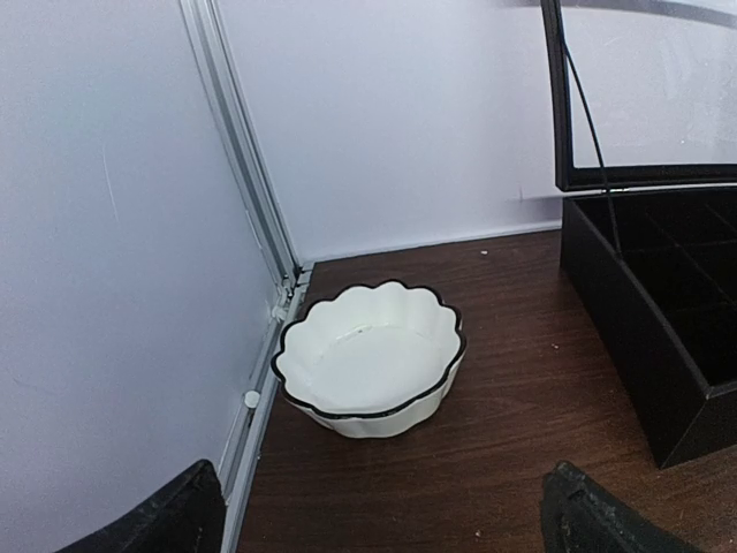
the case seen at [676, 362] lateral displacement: 16.4 cm to the right
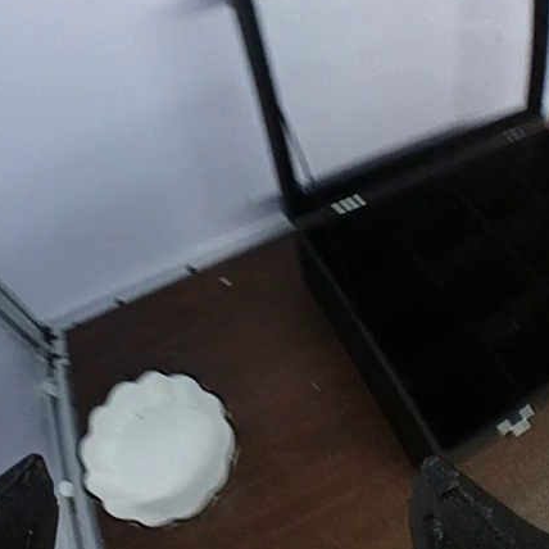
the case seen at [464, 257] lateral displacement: 21.6 cm to the right
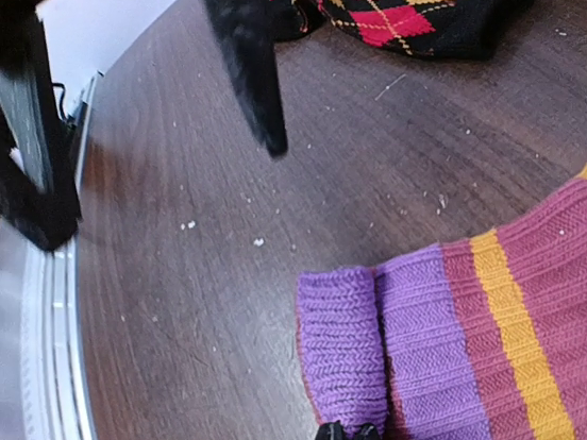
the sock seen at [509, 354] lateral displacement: 4.2 cm to the right
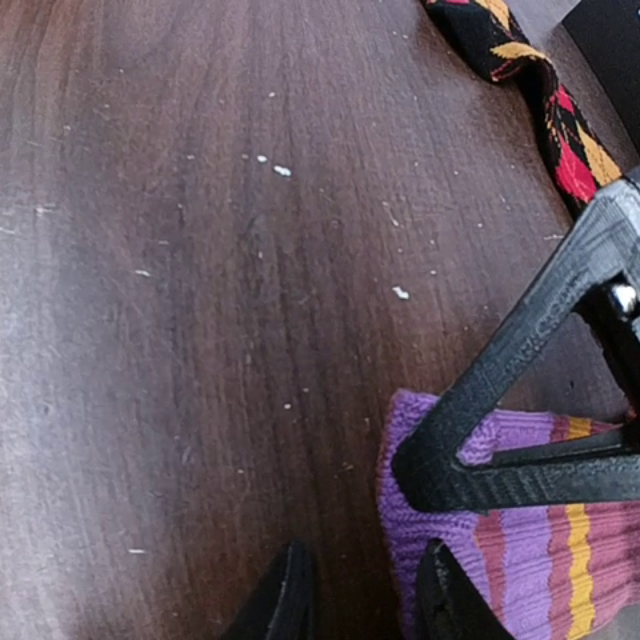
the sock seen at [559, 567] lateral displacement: 6.1 cm to the right
